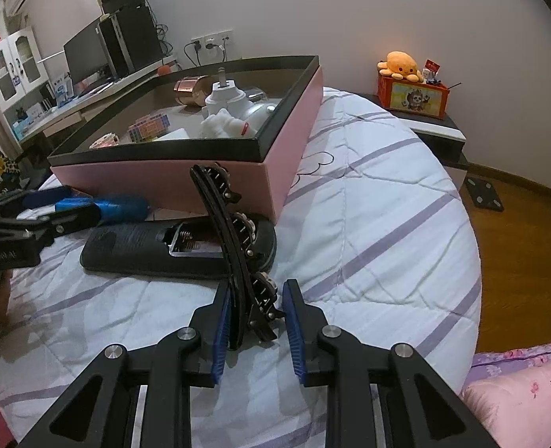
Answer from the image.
1. Checking: how far is the spot at x=209, y=70 from my camera right now?
a: 93 cm
b: 29 cm
c: 52 cm
d: 168 cm
b
2. Checking: how far is the black remote control at x=135, y=250 from my camera right now?
a: 13 cm
b: 5 cm
c: 3 cm
d: 8 cm
a
3. Checking: how far is the pink box at x=166, y=183 from my camera right now?
a: 8 cm
b: 15 cm
b
4. Checking: how far is the black hair clip at x=238, y=256 from my camera right now?
a: 10 cm
b: 5 cm
a
5. Checking: how far is the striped bedspread at x=360, y=232 from my camera right now?
a: 33 cm
b: 13 cm
c: 52 cm
d: 21 cm
b
